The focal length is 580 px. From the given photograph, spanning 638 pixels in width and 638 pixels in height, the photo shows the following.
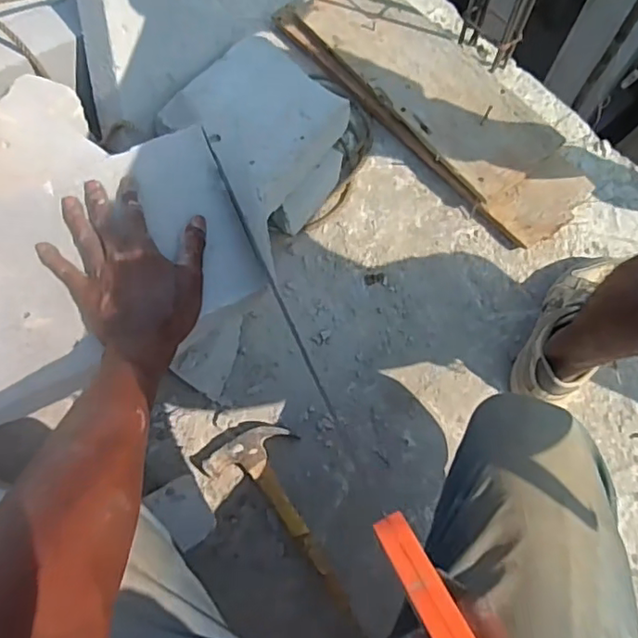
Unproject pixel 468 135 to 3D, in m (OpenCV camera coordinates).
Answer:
(0.237, -0.292, 0.866)

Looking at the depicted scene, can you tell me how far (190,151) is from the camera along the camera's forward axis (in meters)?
0.591

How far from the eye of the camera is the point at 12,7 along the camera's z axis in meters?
0.732

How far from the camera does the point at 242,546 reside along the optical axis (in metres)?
0.772

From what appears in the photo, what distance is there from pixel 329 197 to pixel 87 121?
1.200 feet

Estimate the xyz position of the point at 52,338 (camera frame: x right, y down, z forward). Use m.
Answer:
(-0.243, 0.013, 0.549)

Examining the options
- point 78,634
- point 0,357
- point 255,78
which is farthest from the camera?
point 255,78

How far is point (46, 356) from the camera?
0.544m

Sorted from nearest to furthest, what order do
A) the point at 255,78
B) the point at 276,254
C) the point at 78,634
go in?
the point at 78,634, the point at 255,78, the point at 276,254

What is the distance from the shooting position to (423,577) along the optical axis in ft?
1.276

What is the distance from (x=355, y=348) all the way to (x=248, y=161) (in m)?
0.301

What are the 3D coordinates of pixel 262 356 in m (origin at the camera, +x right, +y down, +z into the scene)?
(-0.077, 0.045, 0.832)

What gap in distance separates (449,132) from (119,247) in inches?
22.13

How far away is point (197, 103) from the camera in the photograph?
751mm

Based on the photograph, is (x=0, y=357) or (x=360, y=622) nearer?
(x=0, y=357)

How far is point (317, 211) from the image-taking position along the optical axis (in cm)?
88.2

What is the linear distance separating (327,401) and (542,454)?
1.067 feet

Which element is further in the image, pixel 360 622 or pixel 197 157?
pixel 360 622

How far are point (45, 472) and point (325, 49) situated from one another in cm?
80.8

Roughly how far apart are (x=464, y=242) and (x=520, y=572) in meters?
0.500

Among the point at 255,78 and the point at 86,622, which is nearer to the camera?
the point at 86,622

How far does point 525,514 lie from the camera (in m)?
0.523

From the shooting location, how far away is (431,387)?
819mm
